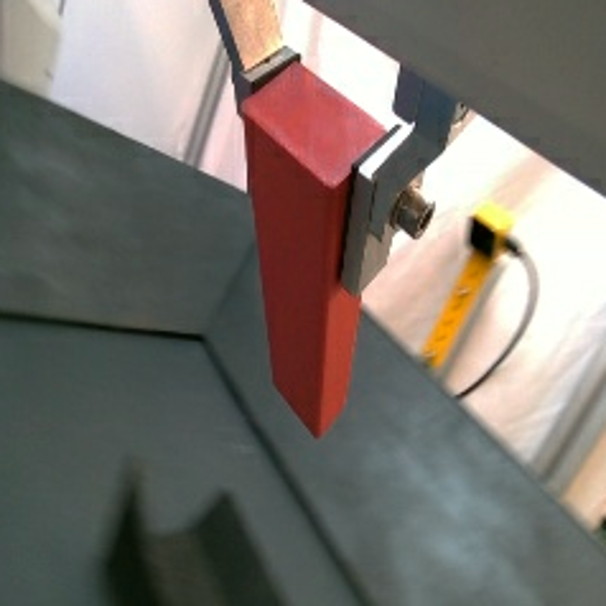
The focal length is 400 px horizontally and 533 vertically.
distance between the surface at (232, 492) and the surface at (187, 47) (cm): 89.1
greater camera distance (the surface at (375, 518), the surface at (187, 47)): surface at (187, 47)
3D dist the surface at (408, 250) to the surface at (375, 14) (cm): 57.7
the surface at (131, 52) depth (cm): 93.6
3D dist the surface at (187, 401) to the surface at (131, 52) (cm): 75.6
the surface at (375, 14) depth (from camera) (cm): 8.0
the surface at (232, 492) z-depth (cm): 41.4
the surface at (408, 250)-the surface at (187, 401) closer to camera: surface at (187, 401)
